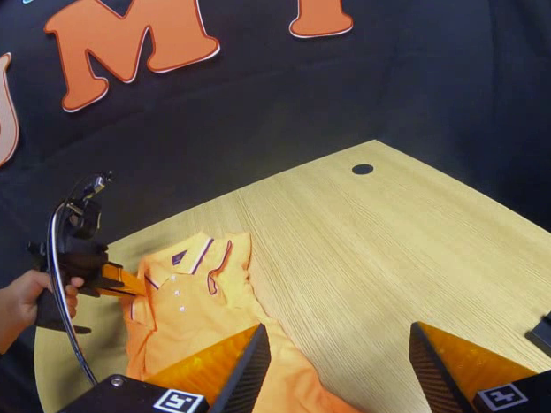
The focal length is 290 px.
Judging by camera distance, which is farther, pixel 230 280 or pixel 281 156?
pixel 281 156

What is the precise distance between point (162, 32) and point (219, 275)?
52.3 cm

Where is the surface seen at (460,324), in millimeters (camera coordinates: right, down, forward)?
(229, 174, 276)

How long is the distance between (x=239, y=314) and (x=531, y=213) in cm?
77.0

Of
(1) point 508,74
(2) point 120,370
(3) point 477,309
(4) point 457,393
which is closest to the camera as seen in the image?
(4) point 457,393

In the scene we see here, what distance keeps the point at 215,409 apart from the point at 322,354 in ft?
0.924

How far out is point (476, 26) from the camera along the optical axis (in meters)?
0.415

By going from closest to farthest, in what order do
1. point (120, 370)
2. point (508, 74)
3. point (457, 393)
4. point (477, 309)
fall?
point (457, 393) < point (477, 309) < point (120, 370) < point (508, 74)

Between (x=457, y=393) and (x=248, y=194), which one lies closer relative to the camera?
(x=457, y=393)

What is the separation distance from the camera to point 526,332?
219 mm

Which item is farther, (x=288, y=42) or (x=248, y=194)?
(x=248, y=194)

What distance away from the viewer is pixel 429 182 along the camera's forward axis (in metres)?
0.560

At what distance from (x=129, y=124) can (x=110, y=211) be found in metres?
0.252

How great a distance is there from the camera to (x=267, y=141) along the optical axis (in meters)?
0.663

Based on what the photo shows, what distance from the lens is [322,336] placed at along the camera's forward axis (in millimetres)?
330

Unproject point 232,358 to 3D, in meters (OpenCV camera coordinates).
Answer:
(-0.022, 0.075, 0.109)

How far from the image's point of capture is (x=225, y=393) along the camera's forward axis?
8.1cm

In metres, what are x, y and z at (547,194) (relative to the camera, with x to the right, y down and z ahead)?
(0.675, -0.042, 0.470)

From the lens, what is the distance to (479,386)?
0.059m

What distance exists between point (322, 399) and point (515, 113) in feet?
2.480

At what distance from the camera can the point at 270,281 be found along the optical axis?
0.440 m

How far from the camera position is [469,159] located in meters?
0.644

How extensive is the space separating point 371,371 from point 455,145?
695mm
